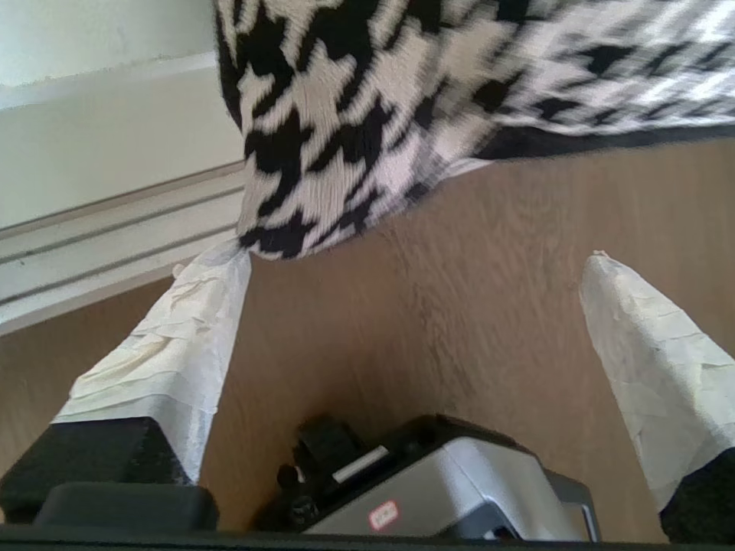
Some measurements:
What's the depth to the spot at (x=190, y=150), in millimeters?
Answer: 587 mm.
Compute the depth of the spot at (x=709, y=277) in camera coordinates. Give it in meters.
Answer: 1.130 m.
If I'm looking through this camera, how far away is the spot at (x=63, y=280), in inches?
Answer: 20.9 in.
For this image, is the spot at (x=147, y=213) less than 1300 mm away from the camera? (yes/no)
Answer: Yes.
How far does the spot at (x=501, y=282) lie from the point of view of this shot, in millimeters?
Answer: 903 mm.
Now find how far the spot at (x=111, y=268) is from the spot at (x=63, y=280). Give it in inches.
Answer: 1.9 in.
